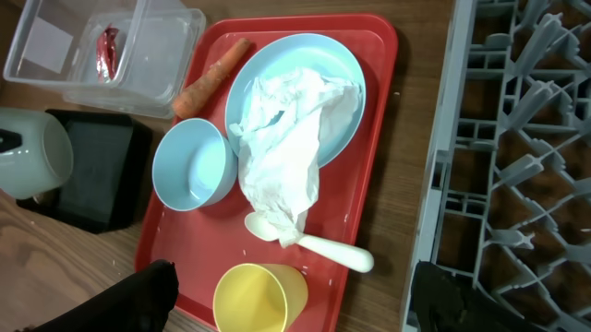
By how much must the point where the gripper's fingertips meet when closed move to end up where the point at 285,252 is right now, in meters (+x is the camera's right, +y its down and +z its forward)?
(-0.008, 0.067, 0.255)

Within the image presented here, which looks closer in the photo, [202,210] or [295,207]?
[295,207]

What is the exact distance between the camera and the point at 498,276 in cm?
26.5

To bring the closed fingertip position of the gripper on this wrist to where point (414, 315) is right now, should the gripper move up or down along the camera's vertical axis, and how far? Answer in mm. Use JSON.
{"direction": "down", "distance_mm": 67}

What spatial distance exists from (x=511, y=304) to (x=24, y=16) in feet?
2.660

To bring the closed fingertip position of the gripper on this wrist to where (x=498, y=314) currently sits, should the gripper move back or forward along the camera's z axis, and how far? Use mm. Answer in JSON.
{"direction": "back", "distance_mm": 34}

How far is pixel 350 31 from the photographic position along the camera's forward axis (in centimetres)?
37.2

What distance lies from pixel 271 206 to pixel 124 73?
0.857ft

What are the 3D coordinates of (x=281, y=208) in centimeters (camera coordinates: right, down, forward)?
(-1.3, 4.8, 33.3)

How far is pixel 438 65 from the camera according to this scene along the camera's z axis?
32.5 centimetres

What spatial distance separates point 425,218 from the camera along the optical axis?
20.9cm

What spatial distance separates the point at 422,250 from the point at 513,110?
6.17 inches

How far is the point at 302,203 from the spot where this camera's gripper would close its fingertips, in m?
0.219

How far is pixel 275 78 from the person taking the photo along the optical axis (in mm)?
389

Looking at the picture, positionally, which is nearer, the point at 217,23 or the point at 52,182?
the point at 52,182

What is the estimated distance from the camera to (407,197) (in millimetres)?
311

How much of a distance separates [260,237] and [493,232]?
234 mm

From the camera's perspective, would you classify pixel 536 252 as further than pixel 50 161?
No

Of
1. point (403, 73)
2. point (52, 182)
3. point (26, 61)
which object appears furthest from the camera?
point (26, 61)

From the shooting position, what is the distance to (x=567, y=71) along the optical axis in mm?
261

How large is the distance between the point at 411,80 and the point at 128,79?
361 mm

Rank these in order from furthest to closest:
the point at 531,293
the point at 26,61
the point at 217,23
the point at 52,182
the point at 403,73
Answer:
the point at 26,61
the point at 217,23
the point at 52,182
the point at 403,73
the point at 531,293

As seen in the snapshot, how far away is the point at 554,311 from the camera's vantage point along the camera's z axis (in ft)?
0.792

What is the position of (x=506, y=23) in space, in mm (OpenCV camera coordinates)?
(215, -143, 299)

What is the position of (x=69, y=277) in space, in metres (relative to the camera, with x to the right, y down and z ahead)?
(-0.373, 0.188, 0.497)

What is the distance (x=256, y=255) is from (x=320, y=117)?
0.606 feet

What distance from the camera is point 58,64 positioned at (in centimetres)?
57.6
